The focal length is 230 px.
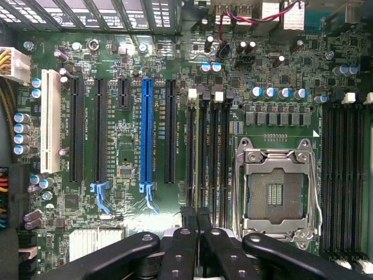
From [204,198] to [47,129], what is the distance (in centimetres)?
14.7

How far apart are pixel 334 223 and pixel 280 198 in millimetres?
56

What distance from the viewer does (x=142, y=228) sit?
206 mm

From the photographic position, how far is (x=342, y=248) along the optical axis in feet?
0.684

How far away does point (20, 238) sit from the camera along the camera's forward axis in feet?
0.651

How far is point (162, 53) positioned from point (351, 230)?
0.776 ft

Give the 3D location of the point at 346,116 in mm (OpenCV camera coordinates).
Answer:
(147, -24, 207)

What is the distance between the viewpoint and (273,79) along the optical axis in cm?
20.9

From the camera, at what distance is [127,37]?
0.668ft

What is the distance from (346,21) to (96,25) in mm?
208

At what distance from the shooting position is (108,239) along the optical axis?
7.73 inches

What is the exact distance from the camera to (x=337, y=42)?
0.211m

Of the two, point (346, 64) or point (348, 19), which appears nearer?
point (348, 19)

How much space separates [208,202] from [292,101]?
11.9cm

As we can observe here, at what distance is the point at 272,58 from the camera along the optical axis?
20.9cm

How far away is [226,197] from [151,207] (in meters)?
0.067

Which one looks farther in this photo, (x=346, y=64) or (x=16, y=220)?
(x=346, y=64)

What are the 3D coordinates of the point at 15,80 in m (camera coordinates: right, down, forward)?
(-0.147, -0.053, 0.195)

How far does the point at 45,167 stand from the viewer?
0.618 ft

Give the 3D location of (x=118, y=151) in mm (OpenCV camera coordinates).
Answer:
(-60, 8, 204)
